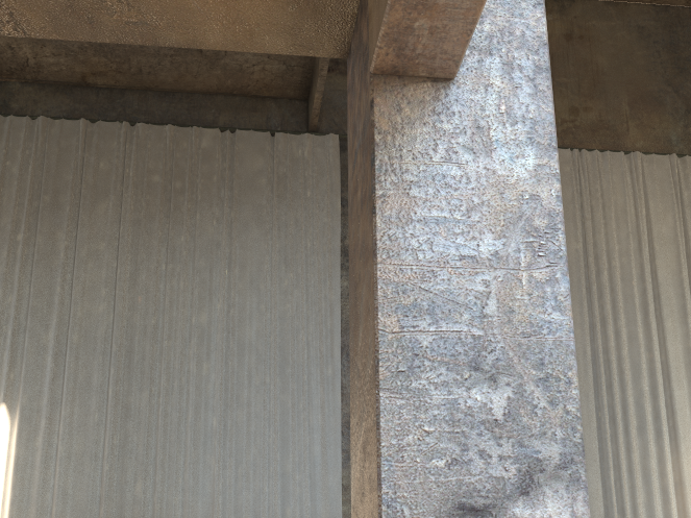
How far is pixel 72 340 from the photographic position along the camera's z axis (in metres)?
11.7

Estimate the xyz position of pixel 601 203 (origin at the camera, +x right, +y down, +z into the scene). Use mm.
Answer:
(3709, -765, 13802)

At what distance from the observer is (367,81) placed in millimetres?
3769

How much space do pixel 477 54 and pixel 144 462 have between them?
28.3ft

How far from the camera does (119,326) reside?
1186 centimetres

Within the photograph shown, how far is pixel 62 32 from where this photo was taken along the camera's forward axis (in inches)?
167

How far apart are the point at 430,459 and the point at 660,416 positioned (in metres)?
10.2

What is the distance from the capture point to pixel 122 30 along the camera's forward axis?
425cm

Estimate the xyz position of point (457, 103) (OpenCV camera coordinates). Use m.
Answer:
(0.43, -0.59, 3.69)

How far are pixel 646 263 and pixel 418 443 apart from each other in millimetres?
11208

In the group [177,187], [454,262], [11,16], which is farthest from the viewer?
[177,187]

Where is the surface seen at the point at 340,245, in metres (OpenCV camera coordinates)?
(-0.08, -0.17, 12.92)

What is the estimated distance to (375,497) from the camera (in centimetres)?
301

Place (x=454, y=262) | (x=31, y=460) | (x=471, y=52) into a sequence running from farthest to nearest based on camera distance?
1. (x=31, y=460)
2. (x=471, y=52)
3. (x=454, y=262)

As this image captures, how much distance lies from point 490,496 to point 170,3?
250 cm

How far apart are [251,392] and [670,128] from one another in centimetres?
775

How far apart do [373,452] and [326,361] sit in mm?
9068

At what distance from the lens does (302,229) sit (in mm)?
12941

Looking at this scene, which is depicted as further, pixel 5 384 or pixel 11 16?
pixel 5 384

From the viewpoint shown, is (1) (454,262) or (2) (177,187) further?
(2) (177,187)

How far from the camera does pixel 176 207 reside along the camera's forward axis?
12793 mm

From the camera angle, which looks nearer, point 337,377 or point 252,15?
point 252,15

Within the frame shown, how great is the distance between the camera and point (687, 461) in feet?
40.0
